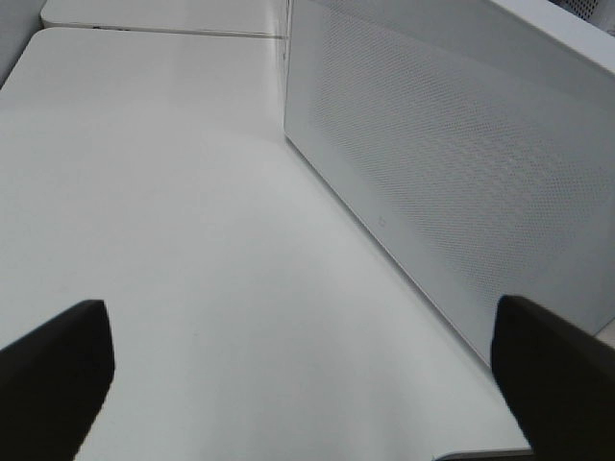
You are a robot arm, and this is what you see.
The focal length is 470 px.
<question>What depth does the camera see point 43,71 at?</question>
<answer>I'd say 59.5 cm.</answer>
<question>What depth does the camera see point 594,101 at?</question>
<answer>I'd say 23.2 cm.</answer>
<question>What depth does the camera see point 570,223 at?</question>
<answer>I'd say 26.7 cm.</answer>
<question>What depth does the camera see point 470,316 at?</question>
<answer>I'd say 37.7 cm.</answer>
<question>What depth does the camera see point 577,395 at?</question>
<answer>I'd say 9.0 cm.</answer>
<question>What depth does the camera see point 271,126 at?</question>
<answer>I'd say 55.2 cm.</answer>
